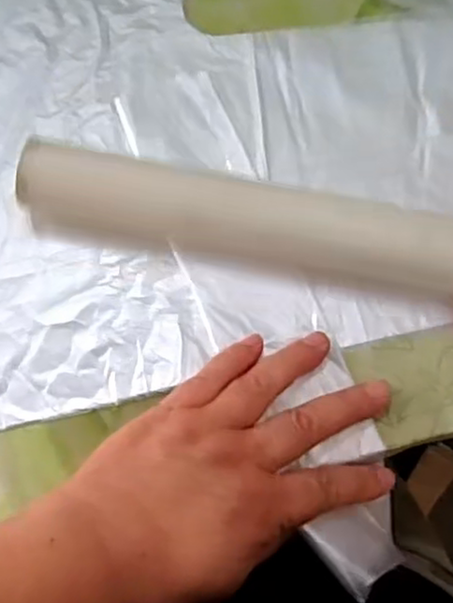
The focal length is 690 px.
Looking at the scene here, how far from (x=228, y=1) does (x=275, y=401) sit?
0.834ft

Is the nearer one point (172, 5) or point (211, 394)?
point (211, 394)

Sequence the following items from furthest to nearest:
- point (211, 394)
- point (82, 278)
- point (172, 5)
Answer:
point (172, 5), point (82, 278), point (211, 394)

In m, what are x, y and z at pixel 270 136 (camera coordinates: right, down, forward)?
(0.024, -0.098, 0.423)

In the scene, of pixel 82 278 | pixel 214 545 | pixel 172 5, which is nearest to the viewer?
pixel 214 545

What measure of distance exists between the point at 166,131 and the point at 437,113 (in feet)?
0.53

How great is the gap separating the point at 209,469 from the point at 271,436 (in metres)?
0.04

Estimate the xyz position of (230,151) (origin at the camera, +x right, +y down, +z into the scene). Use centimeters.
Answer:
(0.1, -8.8, 41.5)

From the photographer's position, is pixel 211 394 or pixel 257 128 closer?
pixel 211 394

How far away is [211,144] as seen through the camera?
0.41 metres

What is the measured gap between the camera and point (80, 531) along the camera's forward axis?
0.966ft

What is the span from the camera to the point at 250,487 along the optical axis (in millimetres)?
328

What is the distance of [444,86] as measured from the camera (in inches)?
17.19

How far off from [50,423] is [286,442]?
0.13m

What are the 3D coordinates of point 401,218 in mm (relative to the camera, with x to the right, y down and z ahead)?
(87, -41, 367)

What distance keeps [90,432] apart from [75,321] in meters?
0.06

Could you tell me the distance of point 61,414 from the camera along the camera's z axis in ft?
1.20

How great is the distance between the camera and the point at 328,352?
0.38m

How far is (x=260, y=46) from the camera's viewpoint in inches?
17.31

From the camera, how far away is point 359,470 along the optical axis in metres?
0.37

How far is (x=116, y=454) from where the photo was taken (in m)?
0.33

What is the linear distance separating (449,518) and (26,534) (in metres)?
0.84
